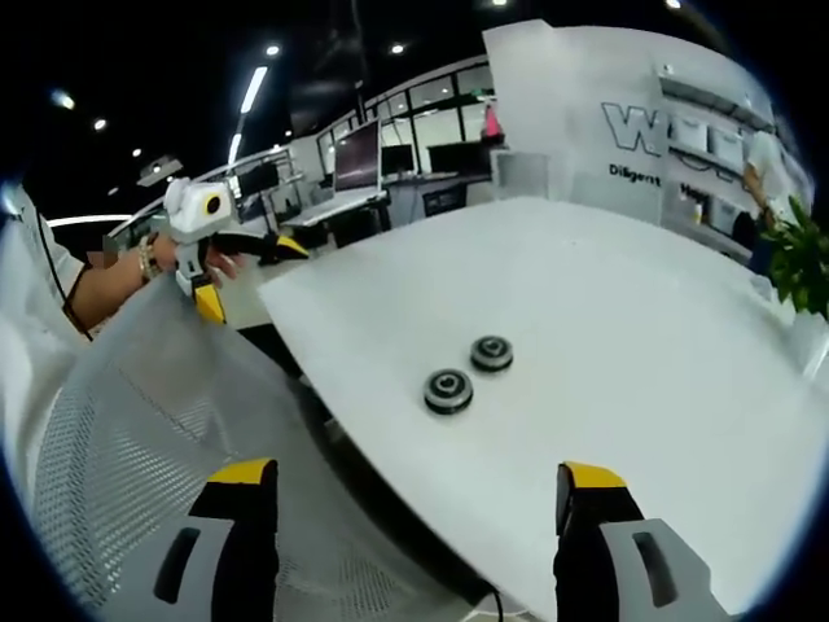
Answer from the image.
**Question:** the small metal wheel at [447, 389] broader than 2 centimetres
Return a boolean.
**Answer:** true

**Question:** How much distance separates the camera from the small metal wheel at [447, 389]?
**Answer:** about 22.9 centimetres

